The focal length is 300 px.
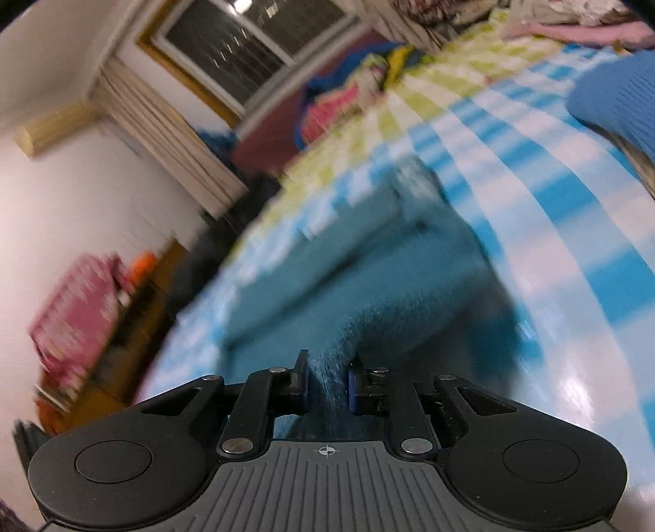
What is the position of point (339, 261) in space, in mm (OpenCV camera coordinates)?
(14, -26, 366)

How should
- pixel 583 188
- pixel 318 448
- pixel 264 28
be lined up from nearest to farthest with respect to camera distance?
pixel 318 448 < pixel 583 188 < pixel 264 28

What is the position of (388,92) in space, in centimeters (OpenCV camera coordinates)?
(24.5, -78.3, 106.4)

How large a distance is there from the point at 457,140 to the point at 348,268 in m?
0.29

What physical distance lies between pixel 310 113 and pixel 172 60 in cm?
153.1

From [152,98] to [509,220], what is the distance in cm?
282.9

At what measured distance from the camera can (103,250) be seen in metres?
1.71

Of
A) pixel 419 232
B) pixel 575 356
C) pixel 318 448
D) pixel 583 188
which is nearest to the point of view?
pixel 318 448

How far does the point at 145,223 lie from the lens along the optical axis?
2.06 m

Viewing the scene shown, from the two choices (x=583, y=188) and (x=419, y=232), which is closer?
(x=583, y=188)

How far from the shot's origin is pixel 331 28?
167.9 centimetres

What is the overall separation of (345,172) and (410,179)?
35.8 centimetres

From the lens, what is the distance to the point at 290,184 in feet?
3.48

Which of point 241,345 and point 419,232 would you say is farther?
point 241,345

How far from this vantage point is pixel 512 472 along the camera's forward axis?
0.142ft

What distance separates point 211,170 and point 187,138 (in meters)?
0.36

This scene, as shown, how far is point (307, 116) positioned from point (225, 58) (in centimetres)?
108.4

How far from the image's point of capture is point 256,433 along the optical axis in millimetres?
61

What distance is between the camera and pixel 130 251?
1.89m

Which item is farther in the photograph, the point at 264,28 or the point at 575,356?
the point at 264,28

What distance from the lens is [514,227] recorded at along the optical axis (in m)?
0.24

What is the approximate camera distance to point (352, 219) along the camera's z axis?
406mm

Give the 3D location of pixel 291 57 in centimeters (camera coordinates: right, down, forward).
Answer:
(-29.3, -178.4, 193.3)
